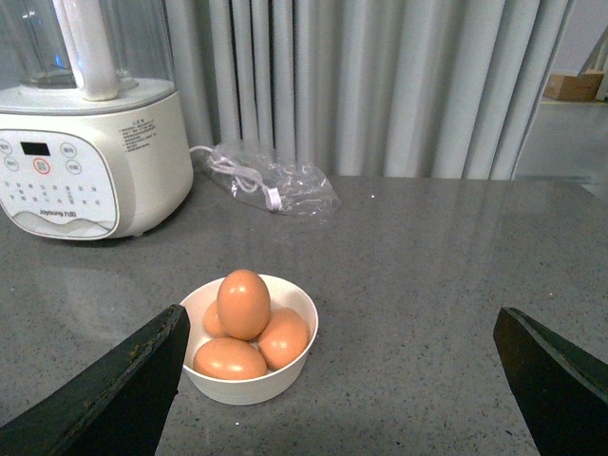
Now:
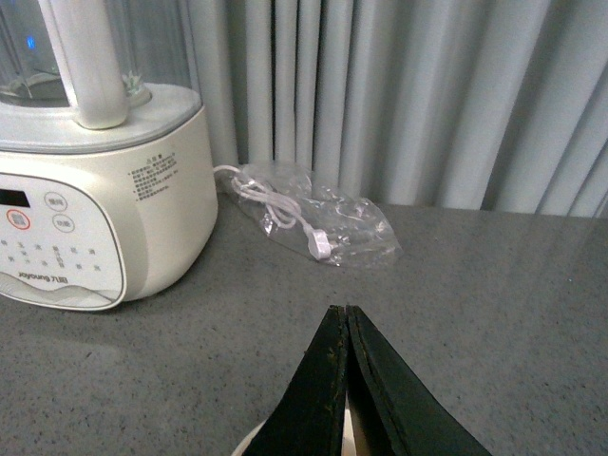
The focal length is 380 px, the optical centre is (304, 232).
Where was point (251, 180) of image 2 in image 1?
[222, 157]
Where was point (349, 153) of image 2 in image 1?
[301, 133]
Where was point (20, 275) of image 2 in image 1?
[41, 212]
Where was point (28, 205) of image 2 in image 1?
[48, 154]
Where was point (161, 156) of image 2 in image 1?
[143, 120]
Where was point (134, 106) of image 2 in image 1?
[124, 89]
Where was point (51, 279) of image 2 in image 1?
[64, 214]
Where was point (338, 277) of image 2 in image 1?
[287, 222]
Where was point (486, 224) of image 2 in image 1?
[417, 187]
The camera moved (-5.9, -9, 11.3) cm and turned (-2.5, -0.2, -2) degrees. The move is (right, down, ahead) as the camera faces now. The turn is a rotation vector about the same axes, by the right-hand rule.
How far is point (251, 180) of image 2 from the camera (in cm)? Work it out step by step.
In image 1: (222, 157)
Lens distortion: small
Corrected for the turn = (222, 157) rotated by (2.5, 0.2, 2) degrees = (226, 137)
Parallax in y = 137 − 180 = -43 px
Pixels from centre = 137 − 232 = -95 px
Depth = (focal length × move down − pixels from centre × move ahead) ÷ parallax = (380 × (-9) − (-95) × 11.3) ÷ (-43) = (-3420 − (-1073.5)) ÷ (-43) = -2346.5 ÷ (-43) = 54.6 cm
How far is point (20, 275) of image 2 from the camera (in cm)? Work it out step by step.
In image 1: (41, 212)
Lens distortion: small
Corrected for the turn = (41, 212) rotated by (2.5, 0.2, 2) degrees = (43, 186)
Parallax in y = 186 − 275 = -89 px
Pixels from centre = 186 − 232 = -46 px
Depth = (focal length × move down − pixels from centre × move ahead) ÷ parallax = (380 × (-9) − (-46) × 11.3) ÷ (-89) = (-3420 − (-519.8)) ÷ (-89) = -2900.2 ÷ (-89) = 32.6 cm
